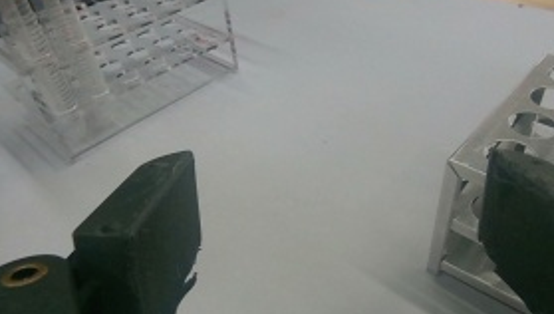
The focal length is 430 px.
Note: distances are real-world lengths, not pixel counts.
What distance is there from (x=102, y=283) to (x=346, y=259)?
163 mm

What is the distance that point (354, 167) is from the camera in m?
0.269

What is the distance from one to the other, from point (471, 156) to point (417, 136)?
0.128 metres

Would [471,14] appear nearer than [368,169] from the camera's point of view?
No

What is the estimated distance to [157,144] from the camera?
311 mm

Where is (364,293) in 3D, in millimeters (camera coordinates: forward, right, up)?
(201, 42, -65)

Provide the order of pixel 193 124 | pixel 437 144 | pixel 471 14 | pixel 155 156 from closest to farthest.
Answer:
pixel 437 144 < pixel 155 156 < pixel 193 124 < pixel 471 14

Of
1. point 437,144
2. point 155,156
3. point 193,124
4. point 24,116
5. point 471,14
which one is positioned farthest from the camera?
point 471,14

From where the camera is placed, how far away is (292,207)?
0.250 meters

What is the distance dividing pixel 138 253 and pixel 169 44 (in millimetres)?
316

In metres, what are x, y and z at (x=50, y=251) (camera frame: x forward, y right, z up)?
(0.247, -0.126, -0.053)

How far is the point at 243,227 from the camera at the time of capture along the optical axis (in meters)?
0.243

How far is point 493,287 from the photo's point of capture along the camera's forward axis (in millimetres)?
181

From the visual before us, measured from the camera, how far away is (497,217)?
0.092 meters

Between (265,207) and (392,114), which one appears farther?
(392,114)

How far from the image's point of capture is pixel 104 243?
0.230 ft

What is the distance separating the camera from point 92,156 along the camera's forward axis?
1.013 ft

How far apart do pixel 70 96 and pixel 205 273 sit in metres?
0.155

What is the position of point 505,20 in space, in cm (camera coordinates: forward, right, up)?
(39.8, 21.6, 12.8)

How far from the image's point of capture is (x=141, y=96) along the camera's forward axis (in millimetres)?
355

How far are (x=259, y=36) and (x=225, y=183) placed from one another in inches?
7.96

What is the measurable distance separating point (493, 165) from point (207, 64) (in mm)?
323

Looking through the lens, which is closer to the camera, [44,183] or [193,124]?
[44,183]
